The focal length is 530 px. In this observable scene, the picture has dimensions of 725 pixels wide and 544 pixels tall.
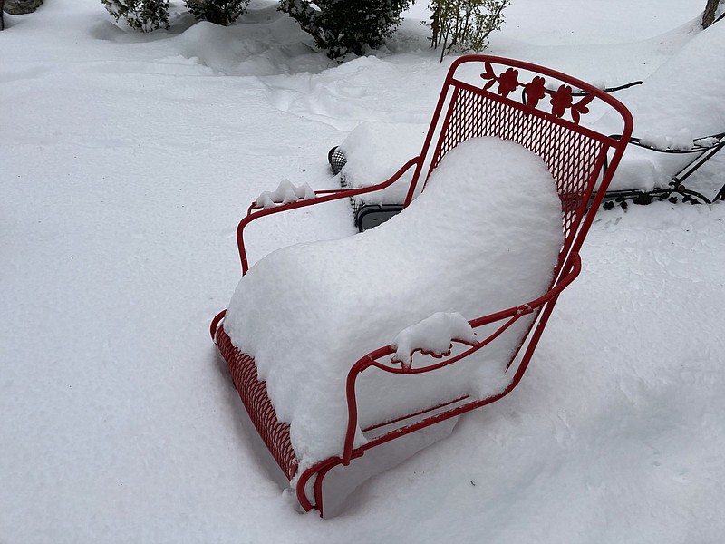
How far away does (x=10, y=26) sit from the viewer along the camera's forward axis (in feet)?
20.5

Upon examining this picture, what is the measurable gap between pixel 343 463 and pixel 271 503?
0.31m

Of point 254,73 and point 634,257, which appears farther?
point 254,73

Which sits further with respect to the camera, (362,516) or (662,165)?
(662,165)

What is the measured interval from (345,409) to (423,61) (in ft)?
18.1

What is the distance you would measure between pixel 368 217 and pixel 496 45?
4.48 m

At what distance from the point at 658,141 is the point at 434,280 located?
1.90 meters

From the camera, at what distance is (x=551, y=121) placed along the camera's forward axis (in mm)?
1805

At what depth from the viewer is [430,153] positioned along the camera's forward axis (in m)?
3.26

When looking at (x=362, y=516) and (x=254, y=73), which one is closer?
(x=362, y=516)

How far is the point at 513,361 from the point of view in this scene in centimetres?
213

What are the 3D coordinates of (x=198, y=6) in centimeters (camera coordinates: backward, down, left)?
(-673, -335, 208)

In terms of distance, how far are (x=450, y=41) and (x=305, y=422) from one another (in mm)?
6675

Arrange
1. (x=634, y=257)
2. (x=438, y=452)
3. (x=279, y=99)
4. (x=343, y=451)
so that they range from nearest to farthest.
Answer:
(x=343, y=451) < (x=438, y=452) < (x=634, y=257) < (x=279, y=99)

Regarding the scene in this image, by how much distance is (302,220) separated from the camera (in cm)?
328

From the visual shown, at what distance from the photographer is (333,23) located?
6.45 m

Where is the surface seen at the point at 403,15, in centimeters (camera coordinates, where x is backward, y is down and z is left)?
(-954, -458, -74)

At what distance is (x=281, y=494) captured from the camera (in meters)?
1.75

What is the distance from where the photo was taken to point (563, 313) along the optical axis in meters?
2.46

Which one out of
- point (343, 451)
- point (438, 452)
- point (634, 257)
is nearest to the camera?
point (343, 451)

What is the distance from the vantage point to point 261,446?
199 centimetres

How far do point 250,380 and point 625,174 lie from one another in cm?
248

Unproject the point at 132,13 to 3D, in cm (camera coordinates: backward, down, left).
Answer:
(-644, -313, 278)
